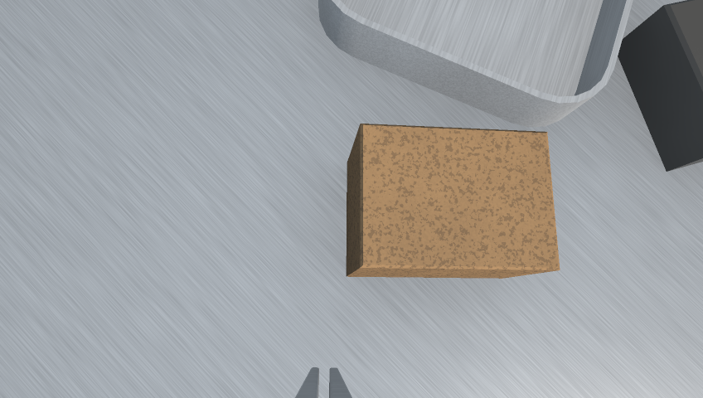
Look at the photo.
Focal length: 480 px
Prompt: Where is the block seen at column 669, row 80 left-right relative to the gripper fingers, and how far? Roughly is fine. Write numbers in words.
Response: Right: six inches

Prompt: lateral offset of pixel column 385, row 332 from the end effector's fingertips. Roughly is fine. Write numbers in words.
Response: Right: one inch

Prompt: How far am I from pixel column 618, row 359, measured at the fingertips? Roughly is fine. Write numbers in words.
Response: Five inches

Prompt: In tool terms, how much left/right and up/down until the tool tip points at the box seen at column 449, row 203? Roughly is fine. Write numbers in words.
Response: Right: two inches, up: two inches

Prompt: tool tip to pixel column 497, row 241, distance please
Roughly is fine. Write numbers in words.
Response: Three inches

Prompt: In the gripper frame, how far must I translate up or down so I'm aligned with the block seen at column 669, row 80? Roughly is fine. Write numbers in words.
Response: Up: four inches

